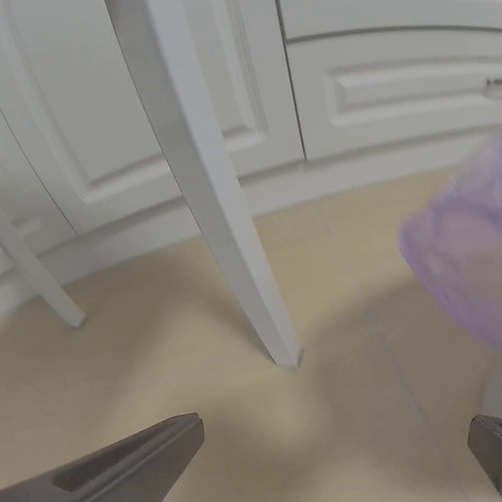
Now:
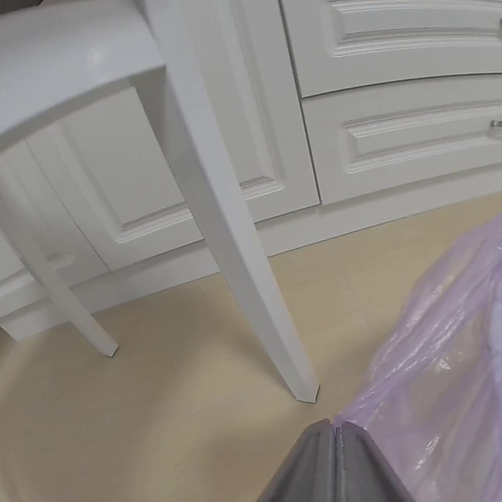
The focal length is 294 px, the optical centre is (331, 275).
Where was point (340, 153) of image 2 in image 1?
[327, 103]
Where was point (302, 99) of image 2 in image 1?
[287, 42]
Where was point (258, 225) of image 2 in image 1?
[240, 181]
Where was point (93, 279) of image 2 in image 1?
[62, 245]
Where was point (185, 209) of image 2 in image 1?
[159, 161]
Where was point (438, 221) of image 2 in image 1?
[430, 182]
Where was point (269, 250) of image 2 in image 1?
[251, 209]
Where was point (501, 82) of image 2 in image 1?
[497, 38]
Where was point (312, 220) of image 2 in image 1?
[296, 178]
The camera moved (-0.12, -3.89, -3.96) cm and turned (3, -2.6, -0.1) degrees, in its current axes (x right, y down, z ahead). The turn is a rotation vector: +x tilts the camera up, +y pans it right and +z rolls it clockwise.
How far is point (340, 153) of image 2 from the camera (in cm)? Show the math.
In image 1: (327, 103)
Lens distortion: too large to triangulate
Depth ≈ 45.2 cm
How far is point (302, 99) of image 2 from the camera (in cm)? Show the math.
In image 1: (287, 42)
Lens distortion: too large to triangulate
Depth ≈ 38.0 cm
